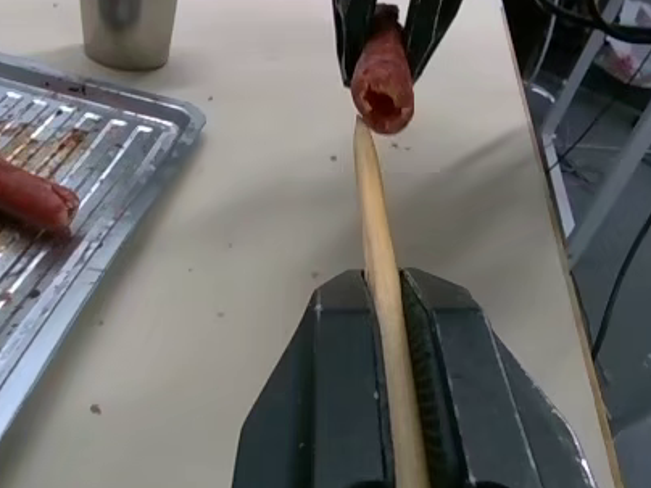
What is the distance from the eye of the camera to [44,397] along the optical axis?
17.9 centimetres

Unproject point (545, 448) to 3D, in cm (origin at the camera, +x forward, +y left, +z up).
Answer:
(6.4, -2.2, -2.1)

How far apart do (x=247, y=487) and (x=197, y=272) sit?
179 millimetres

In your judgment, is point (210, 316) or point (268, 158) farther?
point (268, 158)

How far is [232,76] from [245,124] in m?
0.061

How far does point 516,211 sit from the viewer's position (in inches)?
12.72

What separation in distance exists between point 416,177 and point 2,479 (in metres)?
0.231

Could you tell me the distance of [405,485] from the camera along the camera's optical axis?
6.6 centimetres

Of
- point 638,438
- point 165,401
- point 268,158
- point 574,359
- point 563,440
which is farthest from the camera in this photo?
point 638,438

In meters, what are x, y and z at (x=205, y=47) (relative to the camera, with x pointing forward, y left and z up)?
(0.408, 0.077, 0.125)

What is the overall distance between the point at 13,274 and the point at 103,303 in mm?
32

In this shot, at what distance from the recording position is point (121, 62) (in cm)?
36.1

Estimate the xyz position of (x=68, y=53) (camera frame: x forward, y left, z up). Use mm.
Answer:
(365, 147, 108)

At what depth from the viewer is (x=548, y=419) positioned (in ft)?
0.220

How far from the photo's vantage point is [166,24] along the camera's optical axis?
362mm

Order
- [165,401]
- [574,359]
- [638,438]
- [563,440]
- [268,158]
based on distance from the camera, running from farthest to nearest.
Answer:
[638,438] > [268,158] > [574,359] > [165,401] > [563,440]

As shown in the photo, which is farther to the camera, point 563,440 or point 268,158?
point 268,158

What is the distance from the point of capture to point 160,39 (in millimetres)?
364

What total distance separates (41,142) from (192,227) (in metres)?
0.083

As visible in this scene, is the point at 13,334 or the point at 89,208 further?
the point at 89,208

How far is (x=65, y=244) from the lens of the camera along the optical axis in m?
0.229

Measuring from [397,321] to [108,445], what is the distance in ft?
0.391

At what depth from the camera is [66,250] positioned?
0.227 meters
